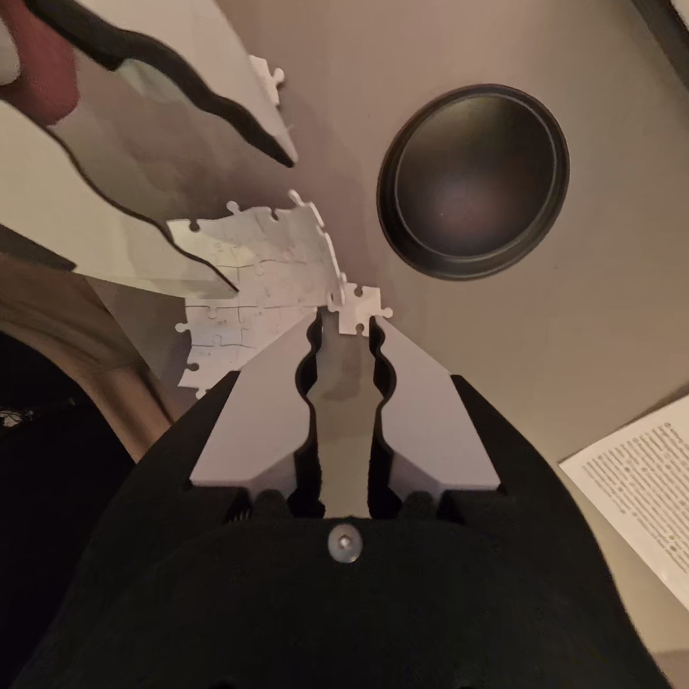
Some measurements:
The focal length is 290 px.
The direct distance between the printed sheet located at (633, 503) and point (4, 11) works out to 0.332 meters.
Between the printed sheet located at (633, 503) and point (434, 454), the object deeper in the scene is the printed sheet located at (633, 503).
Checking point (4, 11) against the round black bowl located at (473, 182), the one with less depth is point (4, 11).
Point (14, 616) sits 0.156 meters from the camera.
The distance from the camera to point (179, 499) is 0.060 meters.
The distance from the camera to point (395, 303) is 0.169 meters.
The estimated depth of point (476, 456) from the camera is 0.069 meters.
